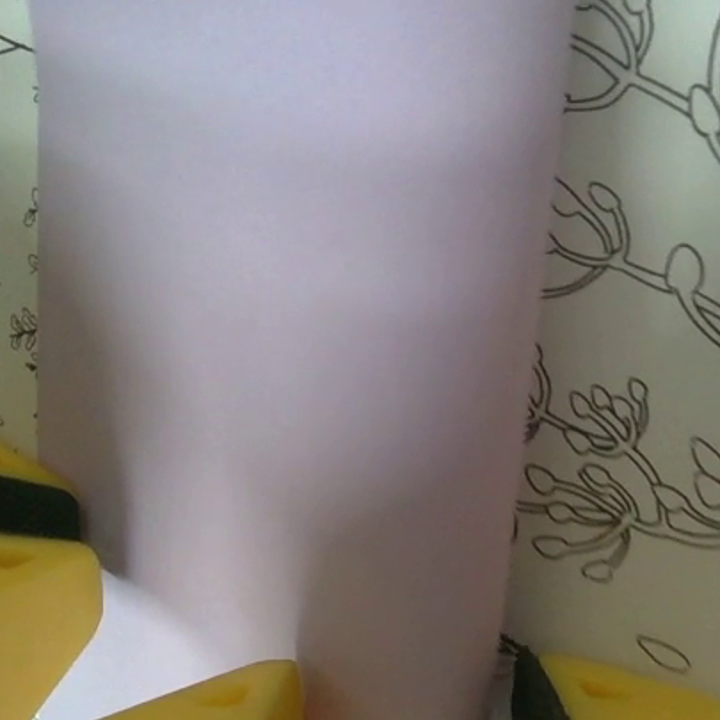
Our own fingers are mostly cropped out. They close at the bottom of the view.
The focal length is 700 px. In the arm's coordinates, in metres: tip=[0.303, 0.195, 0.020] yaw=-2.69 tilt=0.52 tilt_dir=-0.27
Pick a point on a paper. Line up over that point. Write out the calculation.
Paper: pixel (296, 194)
Going straight down, the gripper lands at: (424, 676)
Offset right in the picture ≈ -0.016 m
Offset up in the picture ≈ 0.067 m
Picture right, in the arm's axes = (cos(yaw), sin(yaw)) = (cos(-2.69), sin(-2.69)) = (-0.900, -0.436)
Picture up, in the arm's axes = (-sin(yaw), cos(yaw)) = (0.436, -0.900)
Move = offset right * picture right + offset up * picture up = -0.016 * (-0.900, -0.436) + 0.067 * (0.436, -0.900) = (0.044, -0.053) m
Target = tip + move = (0.303, 0.195) + (0.044, -0.053) = (0.347, 0.142) m
Distance to move = sqrt(0.044^2 + (-0.053)^2) = 0.069 m
Lined up to begin with (within 0.02 m)? 0.069 >= 0.02, so no
